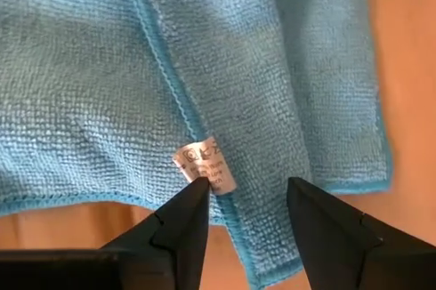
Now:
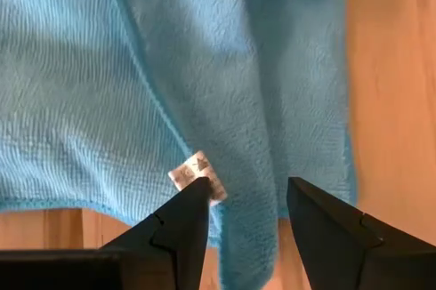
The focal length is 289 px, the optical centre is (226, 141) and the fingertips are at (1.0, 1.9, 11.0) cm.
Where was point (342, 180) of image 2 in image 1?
[376, 150]
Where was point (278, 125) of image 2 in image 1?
[307, 97]
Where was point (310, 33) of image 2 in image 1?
out of view
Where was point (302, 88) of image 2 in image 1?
[328, 56]
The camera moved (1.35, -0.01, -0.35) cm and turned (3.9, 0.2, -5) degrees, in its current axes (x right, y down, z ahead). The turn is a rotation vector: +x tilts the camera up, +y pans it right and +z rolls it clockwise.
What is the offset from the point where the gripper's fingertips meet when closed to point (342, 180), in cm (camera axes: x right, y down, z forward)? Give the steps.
Same point in image 1: (376, 150)
Lens distortion: small
With the camera's turn undone = (376, 150) rotated by (-3.9, -0.2, 5) degrees = (373, 183)
Disparity in x = 373 - 342 = 31 px
Pixels from centre = 373 - 226 = 147 px
Depth = (focal length * move right - pixels from centre * move ahead) / disparity = (289 * 1.35 - 147 * (-0.35)) / 31 = (390.15 - (-51.45)) / 31 = 441.6 / 31 = 14.2 cm
Right of the camera = (x - centre x) * depth / focal length = (342 - 226) * 14.2 / 289 = 5.7 cm
Down from the camera = (y - centre y) * depth / focal length = (180 - 141) * 14.2 / 289 = 1.9 cm
Offset = (right, down, depth) - fingertips = (5.7, 1.9, 14.2) - (1.0, 1.9, 11.0) = (4.7, 0.0, 3.2) cm
Is that point where the fingertips would close? no
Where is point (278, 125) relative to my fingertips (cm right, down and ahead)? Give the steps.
Same point in image 1: (307, 97)
Lens distortion: small
With the camera's turn undone = (307, 97) rotated by (-3.9, -0.2, 5) degrees = (308, 124)
Disparity in x = 308 - 278 = 30 px
Pixels from centre = 308 - 226 = 82 px
Depth = (focal length * move right - pixels from centre * move ahead) / disparity = (289 * 1.35 - 82 * (-0.35)) / 30 = (390.15 - (-28.7)) / 30 = 418.85 / 30 = 14.0 cm
Right of the camera = (x - centre x) * depth / focal length = (278 - 226) * 14.0 / 289 = 2.5 cm
Down from the camera = (y - centre y) * depth / focal length = (125 - 141) * 14.0 / 289 = -0.8 cm
Offset = (right, down, depth) - fingertips = (2.5, -0.8, 14.0) - (1.0, 1.9, 11.0) = (1.5, -2.7, 3.0) cm
Is that point where the fingertips would close? no
